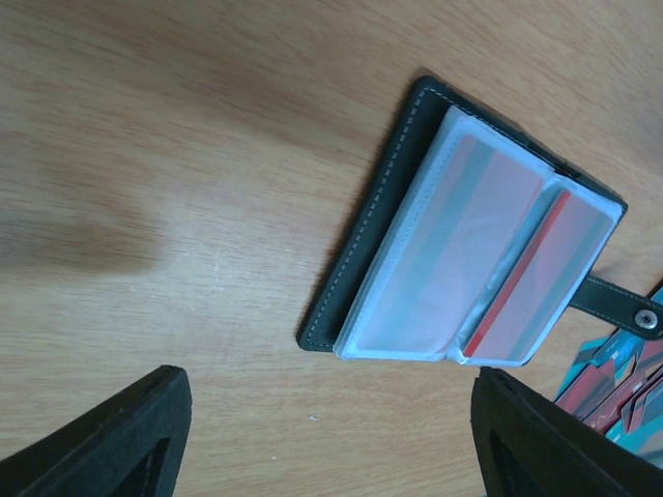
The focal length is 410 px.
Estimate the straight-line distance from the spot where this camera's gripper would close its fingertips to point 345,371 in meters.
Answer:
0.082

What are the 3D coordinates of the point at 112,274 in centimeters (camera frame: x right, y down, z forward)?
(-6.1, 0.8, 11.3)

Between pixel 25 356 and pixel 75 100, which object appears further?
pixel 25 356

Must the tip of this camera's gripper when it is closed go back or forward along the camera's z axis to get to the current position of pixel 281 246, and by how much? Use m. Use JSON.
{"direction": "forward", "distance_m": 0.038}

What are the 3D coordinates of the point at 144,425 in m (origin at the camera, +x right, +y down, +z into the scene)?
(-0.035, 0.034, 0.077)

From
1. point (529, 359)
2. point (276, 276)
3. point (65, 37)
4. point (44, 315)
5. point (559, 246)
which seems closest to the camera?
point (65, 37)

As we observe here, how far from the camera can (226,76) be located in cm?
10.4

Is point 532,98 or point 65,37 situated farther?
point 532,98

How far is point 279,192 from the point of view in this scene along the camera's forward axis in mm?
124

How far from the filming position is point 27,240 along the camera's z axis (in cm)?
10.0

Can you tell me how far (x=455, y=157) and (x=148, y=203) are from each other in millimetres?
95

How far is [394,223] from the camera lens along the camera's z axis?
0.138 meters

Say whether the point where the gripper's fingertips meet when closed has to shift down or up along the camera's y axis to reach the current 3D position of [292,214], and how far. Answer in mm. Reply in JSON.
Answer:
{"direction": "up", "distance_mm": 44}

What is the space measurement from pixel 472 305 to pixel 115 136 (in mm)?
147

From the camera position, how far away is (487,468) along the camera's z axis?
0.089 meters

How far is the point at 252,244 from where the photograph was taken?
5.06 inches

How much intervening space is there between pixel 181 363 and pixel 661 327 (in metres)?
0.244

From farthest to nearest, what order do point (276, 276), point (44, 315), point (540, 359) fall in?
1. point (540, 359)
2. point (276, 276)
3. point (44, 315)

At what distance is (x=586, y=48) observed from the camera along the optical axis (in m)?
0.152

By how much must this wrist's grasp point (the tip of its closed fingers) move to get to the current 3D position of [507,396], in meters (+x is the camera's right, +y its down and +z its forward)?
(0.035, -0.004, -0.016)

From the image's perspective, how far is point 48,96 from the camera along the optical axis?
3.54 inches

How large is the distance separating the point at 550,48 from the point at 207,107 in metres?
0.124

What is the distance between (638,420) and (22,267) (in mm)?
493

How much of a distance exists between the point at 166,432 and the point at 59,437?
0.030m

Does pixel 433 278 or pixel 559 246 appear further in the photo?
pixel 559 246

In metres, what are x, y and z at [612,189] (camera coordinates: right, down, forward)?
(0.144, -0.028, 0.203)

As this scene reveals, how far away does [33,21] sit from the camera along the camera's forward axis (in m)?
0.083
